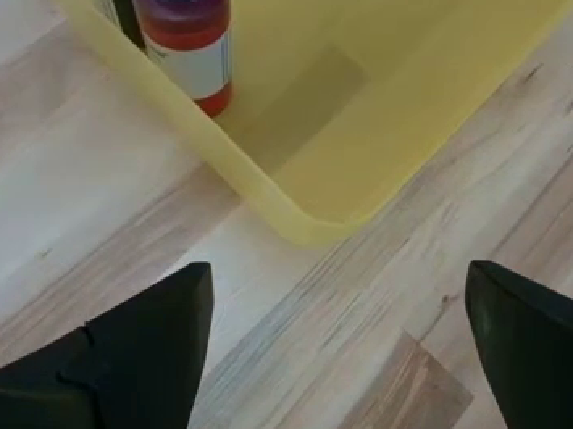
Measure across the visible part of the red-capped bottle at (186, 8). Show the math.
Physical size ~ 3.1 cm
Endpoints: (138, 10), (230, 7)
Size in pixels = sqrt((230 - 138)**2 + (10 - 7)**2) = 92 px
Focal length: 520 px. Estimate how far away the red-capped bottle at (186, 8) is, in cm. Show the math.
Distance from the camera = focal length * physical size / size in pixels = 520 * 3.1 / 92 = 17.5 cm
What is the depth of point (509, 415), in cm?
9.0
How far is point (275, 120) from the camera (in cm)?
25.4
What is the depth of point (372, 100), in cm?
26.3
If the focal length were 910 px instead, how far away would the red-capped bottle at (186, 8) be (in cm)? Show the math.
Distance from the camera = focal length * physical size / size in pixels = 910 * 3.1 / 92 = 30.7 cm
